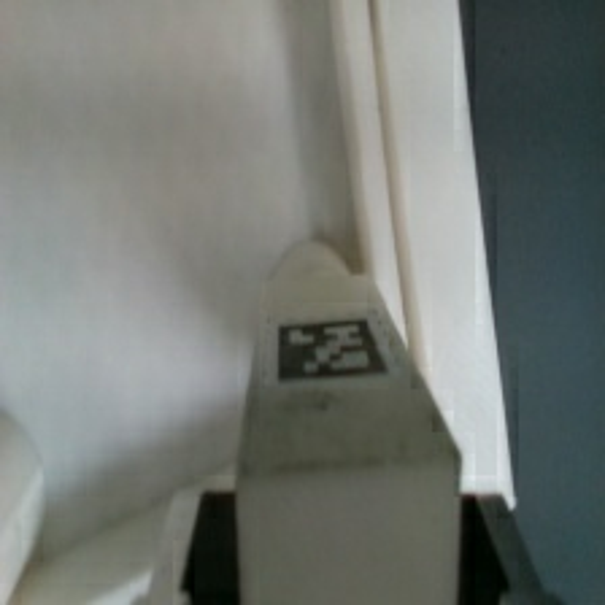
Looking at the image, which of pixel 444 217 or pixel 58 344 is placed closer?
pixel 444 217

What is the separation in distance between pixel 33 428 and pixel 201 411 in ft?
0.19

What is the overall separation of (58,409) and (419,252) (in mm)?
123

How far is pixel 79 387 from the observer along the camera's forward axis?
14.6cm

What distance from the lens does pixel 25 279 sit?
0.14 m

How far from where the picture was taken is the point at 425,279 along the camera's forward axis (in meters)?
0.12

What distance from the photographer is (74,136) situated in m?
0.14

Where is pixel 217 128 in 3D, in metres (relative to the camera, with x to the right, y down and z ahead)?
(-0.029, -0.031, 0.138)

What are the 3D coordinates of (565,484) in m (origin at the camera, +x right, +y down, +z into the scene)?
(0.100, 0.041, 0.166)

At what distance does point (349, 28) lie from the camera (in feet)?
0.37

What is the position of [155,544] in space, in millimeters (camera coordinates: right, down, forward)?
(-48, 44, 135)

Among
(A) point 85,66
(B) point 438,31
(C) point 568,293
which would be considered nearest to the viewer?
(B) point 438,31

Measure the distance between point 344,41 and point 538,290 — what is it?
0.09 meters

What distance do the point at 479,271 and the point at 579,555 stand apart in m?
0.10

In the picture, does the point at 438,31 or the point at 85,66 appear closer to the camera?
the point at 438,31

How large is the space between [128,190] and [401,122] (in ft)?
0.28

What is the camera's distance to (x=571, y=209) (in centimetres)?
15.1

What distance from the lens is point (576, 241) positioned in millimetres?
153

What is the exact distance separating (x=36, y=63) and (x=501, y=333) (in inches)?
6.41

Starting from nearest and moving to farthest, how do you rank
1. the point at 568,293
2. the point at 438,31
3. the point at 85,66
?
the point at 438,31 < the point at 85,66 < the point at 568,293

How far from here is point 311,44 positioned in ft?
0.45

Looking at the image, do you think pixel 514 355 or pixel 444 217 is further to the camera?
pixel 514 355

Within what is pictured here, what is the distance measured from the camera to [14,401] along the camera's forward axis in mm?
145
